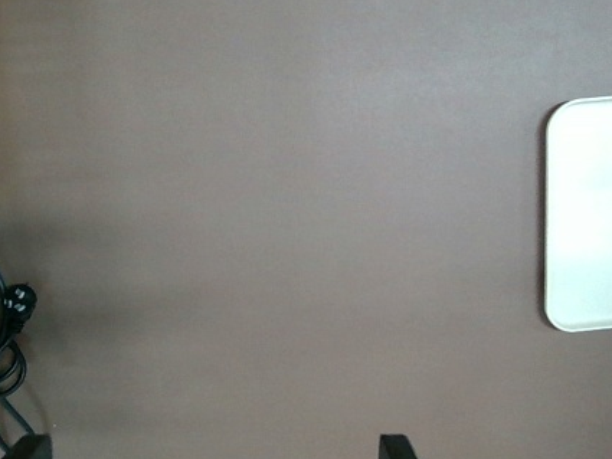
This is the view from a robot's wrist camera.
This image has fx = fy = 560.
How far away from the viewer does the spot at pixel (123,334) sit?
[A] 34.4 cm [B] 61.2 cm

[B] 61.2 cm

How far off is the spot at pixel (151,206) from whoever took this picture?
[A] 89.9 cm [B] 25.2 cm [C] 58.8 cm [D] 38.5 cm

[C] 58.8 cm

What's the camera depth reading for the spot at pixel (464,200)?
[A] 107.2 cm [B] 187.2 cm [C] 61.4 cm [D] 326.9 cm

[C] 61.4 cm

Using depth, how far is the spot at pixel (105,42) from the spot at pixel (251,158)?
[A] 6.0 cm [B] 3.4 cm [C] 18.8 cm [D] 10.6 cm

[C] 18.8 cm

